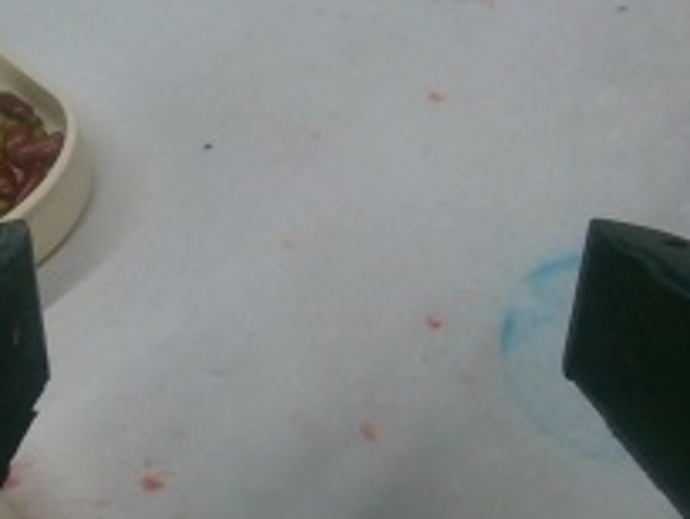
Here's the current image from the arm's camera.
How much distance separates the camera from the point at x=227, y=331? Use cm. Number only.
17

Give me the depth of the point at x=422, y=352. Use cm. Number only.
16

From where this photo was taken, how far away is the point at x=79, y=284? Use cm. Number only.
18

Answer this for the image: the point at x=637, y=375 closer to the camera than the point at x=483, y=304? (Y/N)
Y

